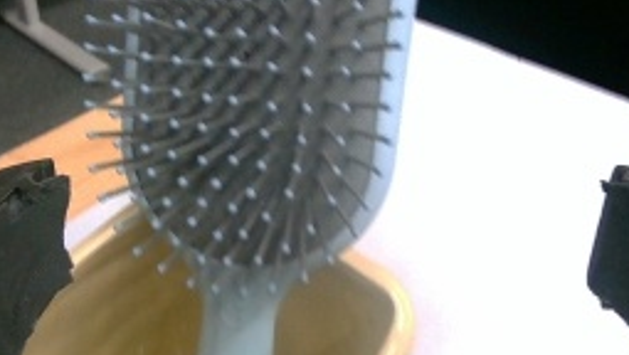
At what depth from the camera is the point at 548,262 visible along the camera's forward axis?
0.308 m

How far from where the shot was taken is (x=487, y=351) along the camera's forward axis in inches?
10.15

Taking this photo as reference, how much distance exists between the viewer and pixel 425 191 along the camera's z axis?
0.336 metres

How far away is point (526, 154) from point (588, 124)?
0.251ft

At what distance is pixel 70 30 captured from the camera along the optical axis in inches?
62.77

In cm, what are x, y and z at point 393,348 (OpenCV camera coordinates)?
(1.8, 4.0, 12.6)

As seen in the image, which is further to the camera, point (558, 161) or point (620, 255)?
point (558, 161)

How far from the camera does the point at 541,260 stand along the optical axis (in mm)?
308

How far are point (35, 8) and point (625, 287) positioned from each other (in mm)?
1766

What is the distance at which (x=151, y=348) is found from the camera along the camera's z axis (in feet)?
0.597

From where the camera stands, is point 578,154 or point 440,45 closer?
point 578,154

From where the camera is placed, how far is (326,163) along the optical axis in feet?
0.298

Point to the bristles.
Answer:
[247,75]

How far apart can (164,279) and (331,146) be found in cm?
10.0

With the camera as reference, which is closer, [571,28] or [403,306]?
[403,306]

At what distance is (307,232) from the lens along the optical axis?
0.307 ft

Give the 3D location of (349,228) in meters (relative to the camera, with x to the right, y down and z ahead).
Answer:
(0.006, 0.009, 0.094)

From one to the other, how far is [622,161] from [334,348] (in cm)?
31.6
